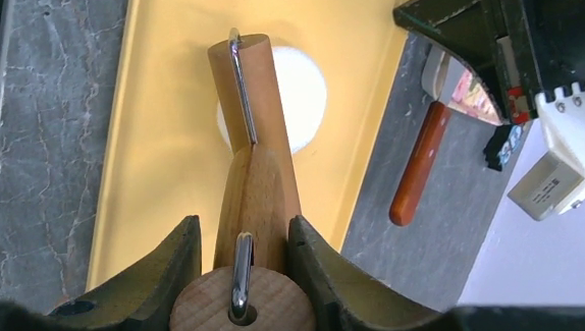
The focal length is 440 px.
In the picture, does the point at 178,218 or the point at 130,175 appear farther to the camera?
the point at 178,218

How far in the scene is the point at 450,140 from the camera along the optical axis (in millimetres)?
502

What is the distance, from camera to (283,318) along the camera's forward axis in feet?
0.283

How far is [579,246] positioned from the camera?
2.194 ft

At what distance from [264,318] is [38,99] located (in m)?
0.155

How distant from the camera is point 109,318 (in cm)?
6.5

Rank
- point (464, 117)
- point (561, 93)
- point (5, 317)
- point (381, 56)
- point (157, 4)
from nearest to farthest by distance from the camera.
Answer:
point (5, 317) < point (157, 4) < point (561, 93) < point (381, 56) < point (464, 117)

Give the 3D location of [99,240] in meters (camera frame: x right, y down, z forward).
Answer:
(-0.103, 0.040, 0.224)

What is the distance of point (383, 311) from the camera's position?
7.3 cm

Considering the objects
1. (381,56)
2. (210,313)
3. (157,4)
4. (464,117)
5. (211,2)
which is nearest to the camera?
(210,313)

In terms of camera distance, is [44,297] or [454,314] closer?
[454,314]

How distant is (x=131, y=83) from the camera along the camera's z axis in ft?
0.688

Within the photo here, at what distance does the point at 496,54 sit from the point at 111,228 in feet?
0.772

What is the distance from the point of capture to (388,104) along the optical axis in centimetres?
38.7

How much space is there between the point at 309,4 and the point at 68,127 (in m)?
0.162

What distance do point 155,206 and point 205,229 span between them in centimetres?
4.4

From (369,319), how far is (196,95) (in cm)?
19.4

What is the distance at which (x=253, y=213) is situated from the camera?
0.446 ft

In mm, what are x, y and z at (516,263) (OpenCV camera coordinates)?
(346, 153, 718)

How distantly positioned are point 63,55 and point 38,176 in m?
0.057

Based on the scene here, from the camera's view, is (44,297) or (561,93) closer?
(44,297)

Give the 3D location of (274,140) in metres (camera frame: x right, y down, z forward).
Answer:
(-0.008, -0.011, 0.191)

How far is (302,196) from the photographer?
338mm
